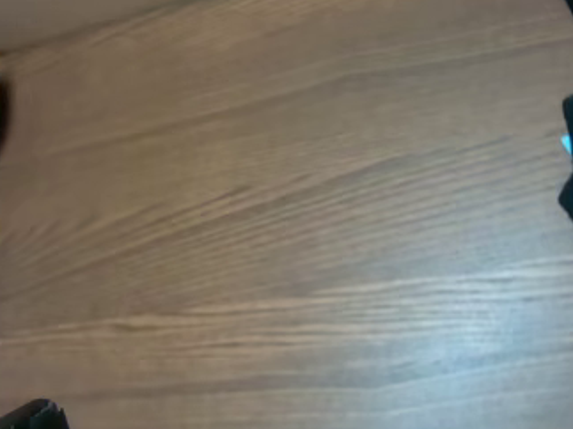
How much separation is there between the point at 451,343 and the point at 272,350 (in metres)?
0.165

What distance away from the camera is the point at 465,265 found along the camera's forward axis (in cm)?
49.4

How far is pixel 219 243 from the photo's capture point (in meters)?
0.594

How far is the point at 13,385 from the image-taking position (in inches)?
25.08

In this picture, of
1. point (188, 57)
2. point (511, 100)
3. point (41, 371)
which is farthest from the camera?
point (188, 57)

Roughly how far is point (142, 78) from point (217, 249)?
245mm

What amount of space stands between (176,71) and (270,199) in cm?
21.0

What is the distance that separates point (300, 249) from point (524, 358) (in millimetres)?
225

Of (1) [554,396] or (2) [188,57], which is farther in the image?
(2) [188,57]

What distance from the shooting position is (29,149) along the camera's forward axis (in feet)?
2.409

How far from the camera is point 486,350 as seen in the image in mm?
466

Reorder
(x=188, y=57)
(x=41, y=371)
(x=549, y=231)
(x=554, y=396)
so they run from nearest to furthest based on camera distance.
(x=554, y=396)
(x=549, y=231)
(x=41, y=371)
(x=188, y=57)

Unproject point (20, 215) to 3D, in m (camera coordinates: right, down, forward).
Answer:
(-0.312, 0.001, 0.707)

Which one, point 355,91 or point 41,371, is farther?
point 41,371

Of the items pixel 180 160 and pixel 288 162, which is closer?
pixel 288 162

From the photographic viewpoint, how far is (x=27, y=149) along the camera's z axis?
0.736m

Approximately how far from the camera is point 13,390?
2.083 feet

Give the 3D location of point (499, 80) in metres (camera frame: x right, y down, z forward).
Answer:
(0.203, -0.127, 0.532)

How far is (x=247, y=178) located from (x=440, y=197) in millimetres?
201

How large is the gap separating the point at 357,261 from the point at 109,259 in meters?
0.277

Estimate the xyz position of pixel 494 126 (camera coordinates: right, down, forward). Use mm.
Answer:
(193, -82, 521)

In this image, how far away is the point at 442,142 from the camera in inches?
21.07

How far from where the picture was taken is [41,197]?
0.702 meters
